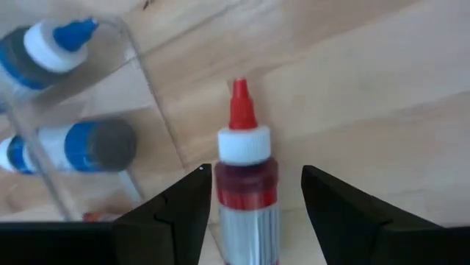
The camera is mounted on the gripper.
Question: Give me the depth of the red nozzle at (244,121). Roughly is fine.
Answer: 122 mm

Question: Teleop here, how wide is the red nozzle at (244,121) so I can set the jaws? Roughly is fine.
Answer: 12 mm

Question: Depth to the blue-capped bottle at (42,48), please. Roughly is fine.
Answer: 131 mm

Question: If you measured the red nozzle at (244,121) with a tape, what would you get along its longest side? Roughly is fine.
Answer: 27 mm

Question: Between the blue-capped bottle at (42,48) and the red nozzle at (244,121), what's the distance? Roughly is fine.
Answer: 120 mm

